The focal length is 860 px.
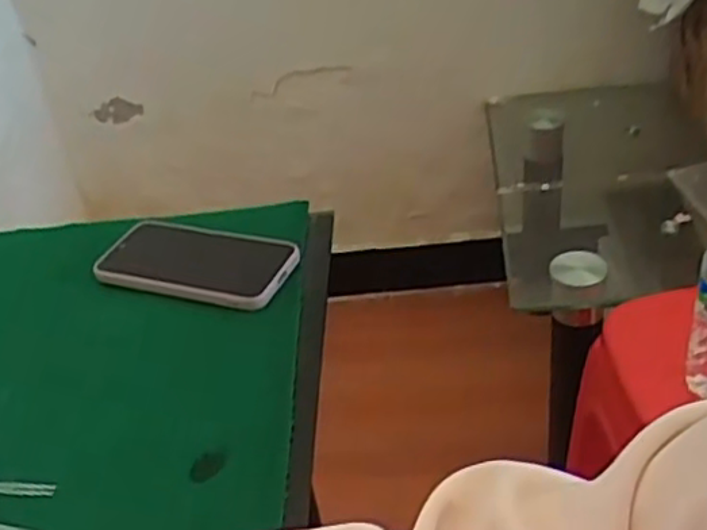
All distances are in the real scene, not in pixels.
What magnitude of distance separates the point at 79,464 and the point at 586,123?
107.8 cm

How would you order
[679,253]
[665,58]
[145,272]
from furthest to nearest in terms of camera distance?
[665,58] → [679,253] → [145,272]

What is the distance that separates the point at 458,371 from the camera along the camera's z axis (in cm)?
157.5

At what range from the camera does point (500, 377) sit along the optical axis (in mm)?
1549

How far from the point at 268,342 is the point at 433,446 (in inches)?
35.36

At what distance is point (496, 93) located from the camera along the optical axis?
1.538m

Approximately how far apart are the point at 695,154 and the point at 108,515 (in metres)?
1.043

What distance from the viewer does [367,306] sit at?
5.771 ft

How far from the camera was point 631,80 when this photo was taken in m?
1.401

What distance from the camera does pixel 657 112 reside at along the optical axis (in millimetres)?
1385

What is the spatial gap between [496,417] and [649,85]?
0.622 metres

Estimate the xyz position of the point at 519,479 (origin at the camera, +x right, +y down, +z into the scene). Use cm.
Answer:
(8.0, 10.3, 40.9)

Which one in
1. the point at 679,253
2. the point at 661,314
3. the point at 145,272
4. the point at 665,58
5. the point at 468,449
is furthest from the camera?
the point at 468,449

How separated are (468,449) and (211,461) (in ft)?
3.411

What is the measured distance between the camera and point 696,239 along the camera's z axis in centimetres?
117.4

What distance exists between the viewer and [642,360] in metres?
1.030

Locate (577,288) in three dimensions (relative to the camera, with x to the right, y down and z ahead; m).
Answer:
(0.293, 0.031, 1.114)

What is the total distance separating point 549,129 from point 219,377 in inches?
37.96

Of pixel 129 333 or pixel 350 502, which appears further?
pixel 350 502

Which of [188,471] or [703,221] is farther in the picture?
[703,221]

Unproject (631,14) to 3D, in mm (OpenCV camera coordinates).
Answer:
(409, -368, 1250)

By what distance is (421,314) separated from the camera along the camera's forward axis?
171.3cm

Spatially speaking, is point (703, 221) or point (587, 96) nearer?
point (703, 221)
